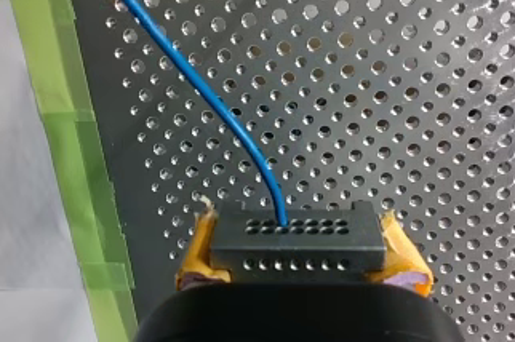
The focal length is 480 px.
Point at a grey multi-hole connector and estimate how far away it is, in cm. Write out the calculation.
Pixel: (328, 248)
Opposite edges: (211, 242), (383, 242)
Apparent size = 383 - 211 = 172 px
Physical size: about 4.0 cm
Distance from the camera = focal length * physical size / apparent size = 480 * 4.0 / 172 = 11.2 cm
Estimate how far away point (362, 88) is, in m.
0.324
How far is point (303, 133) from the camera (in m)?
0.337
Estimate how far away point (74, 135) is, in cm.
35.1
